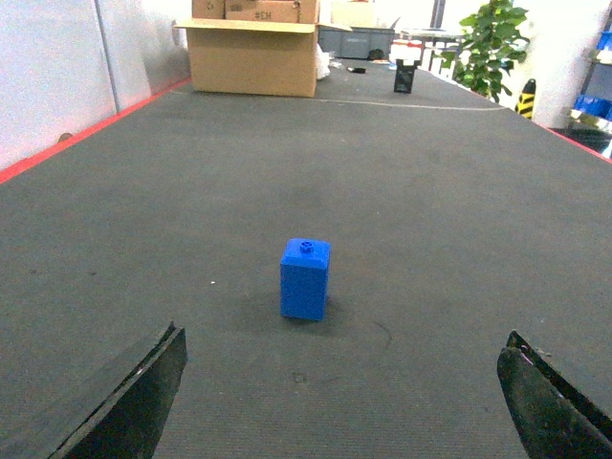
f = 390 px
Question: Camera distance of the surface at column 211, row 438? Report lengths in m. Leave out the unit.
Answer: 0.289

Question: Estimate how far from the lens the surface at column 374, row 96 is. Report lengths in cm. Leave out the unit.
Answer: 155.4

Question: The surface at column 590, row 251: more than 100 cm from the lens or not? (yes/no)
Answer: no

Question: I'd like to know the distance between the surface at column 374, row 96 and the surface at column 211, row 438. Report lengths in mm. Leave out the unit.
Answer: 1494

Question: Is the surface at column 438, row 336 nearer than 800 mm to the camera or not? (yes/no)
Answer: yes

